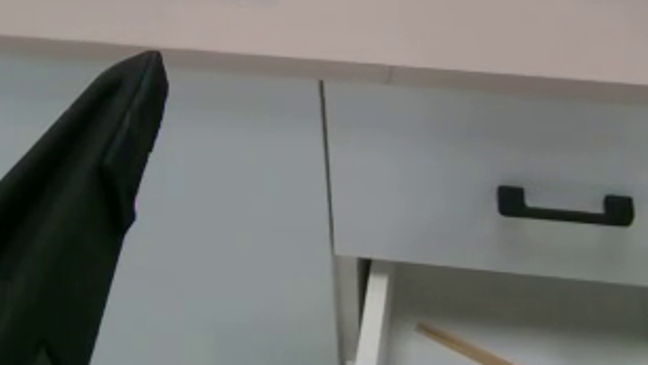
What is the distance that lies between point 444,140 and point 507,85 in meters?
0.08

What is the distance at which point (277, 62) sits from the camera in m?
0.45

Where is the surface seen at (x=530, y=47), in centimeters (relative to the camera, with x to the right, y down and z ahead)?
(13.8, -8.9, 44.3)

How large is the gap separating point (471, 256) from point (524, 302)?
0.21 meters

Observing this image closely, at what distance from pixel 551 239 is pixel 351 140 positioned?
0.19 m

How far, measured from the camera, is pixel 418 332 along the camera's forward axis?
75.5cm

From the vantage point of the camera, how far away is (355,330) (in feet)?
2.30

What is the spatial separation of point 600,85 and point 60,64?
369 millimetres

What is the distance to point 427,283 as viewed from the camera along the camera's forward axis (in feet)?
2.59

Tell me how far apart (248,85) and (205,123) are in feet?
0.18

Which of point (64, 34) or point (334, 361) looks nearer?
point (64, 34)

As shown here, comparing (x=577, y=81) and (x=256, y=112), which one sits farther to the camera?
(x=256, y=112)

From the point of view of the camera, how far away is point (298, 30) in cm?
46.8

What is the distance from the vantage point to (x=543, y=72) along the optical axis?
42.3 cm

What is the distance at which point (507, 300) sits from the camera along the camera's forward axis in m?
0.77

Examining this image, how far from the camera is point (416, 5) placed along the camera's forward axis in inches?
19.02

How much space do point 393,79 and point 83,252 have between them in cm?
35.9

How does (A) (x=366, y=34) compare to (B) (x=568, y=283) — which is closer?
(A) (x=366, y=34)

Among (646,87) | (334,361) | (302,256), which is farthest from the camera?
(334,361)

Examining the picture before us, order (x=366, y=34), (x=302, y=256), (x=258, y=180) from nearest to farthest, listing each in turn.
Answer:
(x=366, y=34) < (x=258, y=180) < (x=302, y=256)

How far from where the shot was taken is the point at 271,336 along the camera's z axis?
0.73 meters

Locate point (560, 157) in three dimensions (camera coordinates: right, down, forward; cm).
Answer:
(17.3, -1.8, 49.1)

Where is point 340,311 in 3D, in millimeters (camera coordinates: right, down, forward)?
(19, 123, 680)
